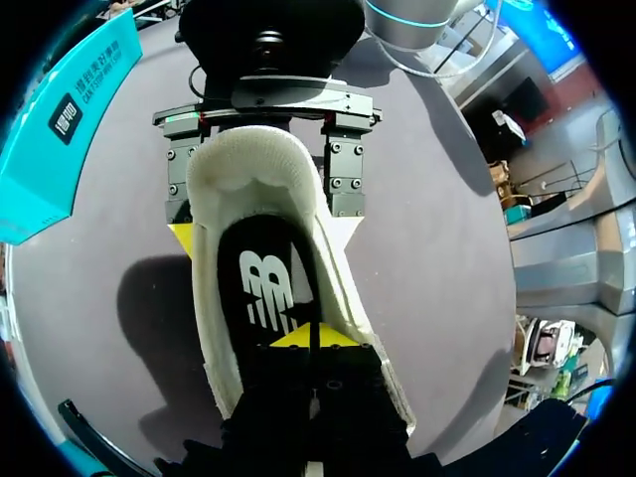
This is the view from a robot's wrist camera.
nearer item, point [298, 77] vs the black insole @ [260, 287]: point [298, 77]
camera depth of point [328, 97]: 90 millimetres
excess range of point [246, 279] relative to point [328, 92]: 32 millimetres
